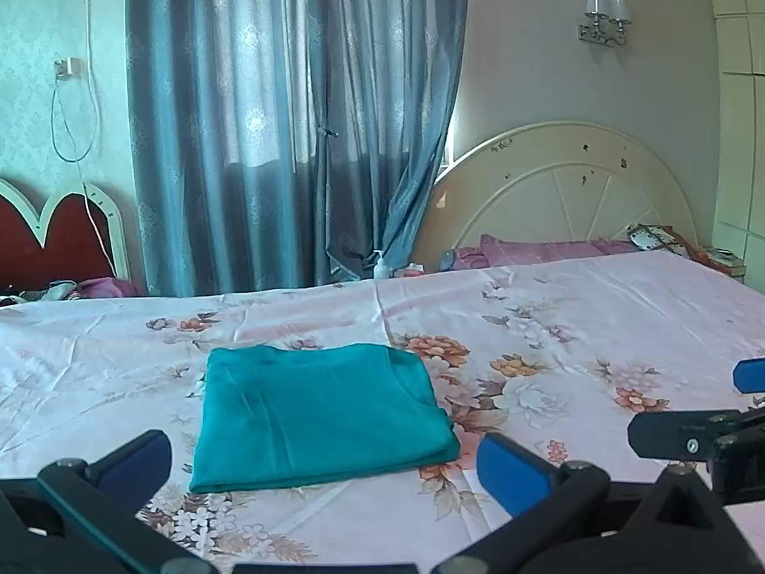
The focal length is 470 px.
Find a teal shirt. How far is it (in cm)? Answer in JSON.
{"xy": [319, 416], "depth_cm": 48.3}
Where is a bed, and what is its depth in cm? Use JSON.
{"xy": [622, 311], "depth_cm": 73.7}
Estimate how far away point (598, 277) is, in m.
0.89
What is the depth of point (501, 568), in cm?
6.1
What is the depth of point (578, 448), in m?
0.43
